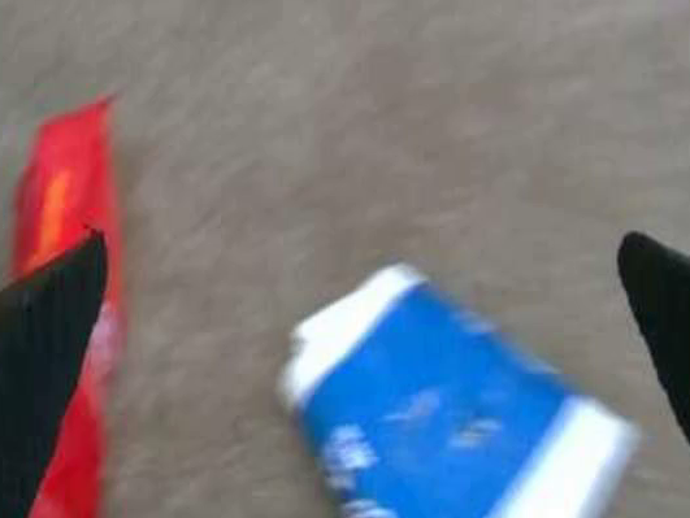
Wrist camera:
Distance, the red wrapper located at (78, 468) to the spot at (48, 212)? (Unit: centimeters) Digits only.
9.7
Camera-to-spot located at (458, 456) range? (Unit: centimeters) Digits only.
24.7
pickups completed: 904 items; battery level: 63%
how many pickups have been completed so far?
904 items
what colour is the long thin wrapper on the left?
it's mostly bright red.
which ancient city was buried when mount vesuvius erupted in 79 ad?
pompeii
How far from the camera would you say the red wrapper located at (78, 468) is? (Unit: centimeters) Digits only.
24.0
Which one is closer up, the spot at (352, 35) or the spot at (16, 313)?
spot at (16, 313)
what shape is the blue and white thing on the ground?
roughly rectangular
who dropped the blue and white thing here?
can't tell from a photo
